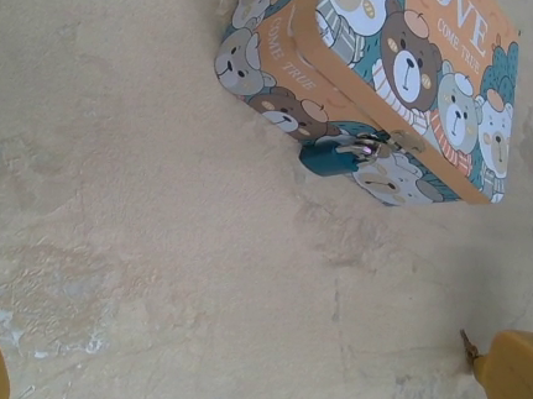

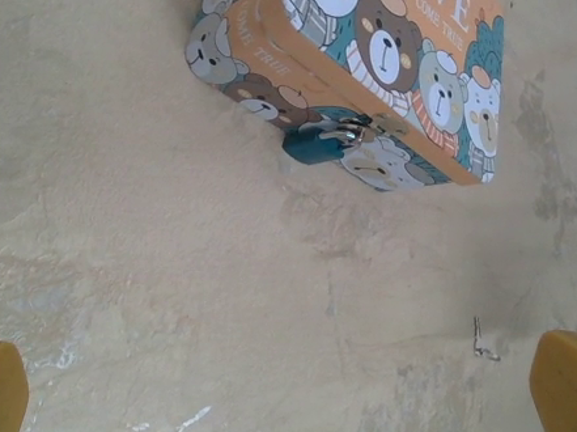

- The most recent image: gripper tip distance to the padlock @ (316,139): 7.3 inches
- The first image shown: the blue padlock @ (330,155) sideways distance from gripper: 2.0 inches to the right
